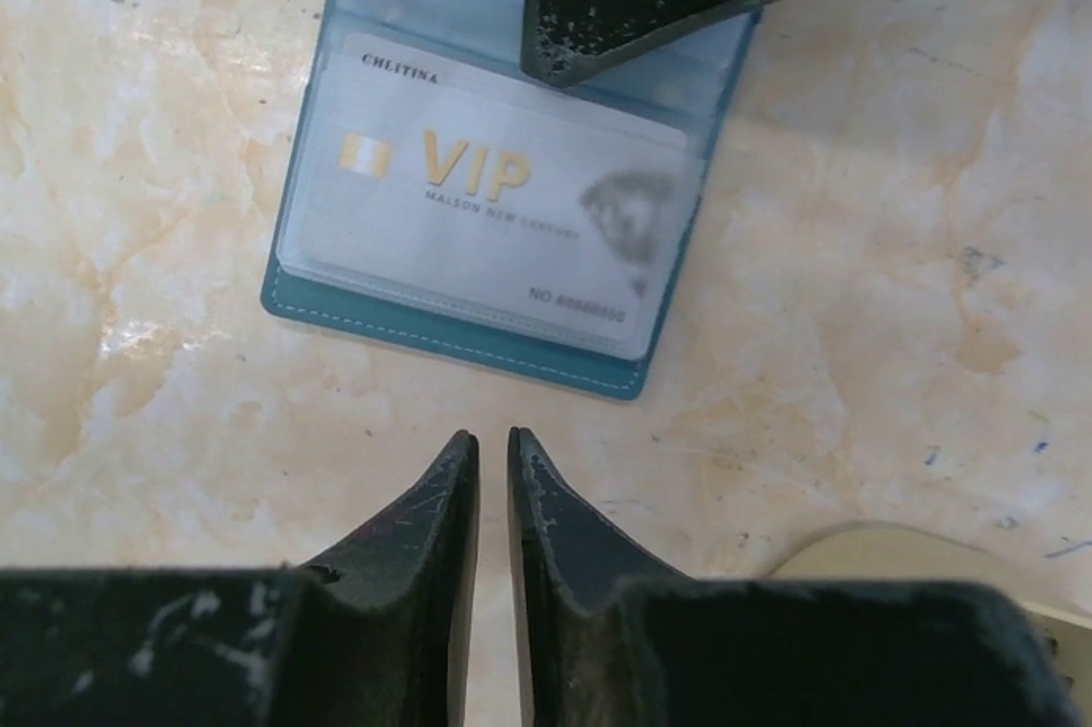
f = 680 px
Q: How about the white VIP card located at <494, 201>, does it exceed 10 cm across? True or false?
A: false
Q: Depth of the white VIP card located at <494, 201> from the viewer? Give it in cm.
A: 16.5
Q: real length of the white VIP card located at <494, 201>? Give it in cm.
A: 9.4
